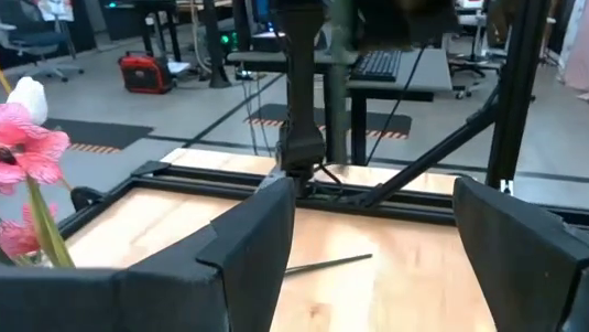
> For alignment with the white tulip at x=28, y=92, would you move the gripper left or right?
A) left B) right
A
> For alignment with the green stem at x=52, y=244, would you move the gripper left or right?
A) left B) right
A
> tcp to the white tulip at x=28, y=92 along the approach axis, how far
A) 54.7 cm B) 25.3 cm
B
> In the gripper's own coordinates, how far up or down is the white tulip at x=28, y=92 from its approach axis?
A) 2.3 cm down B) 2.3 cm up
A
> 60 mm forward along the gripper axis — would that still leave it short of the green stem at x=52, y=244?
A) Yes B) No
B
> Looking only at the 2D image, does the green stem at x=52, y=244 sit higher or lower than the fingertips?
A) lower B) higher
A
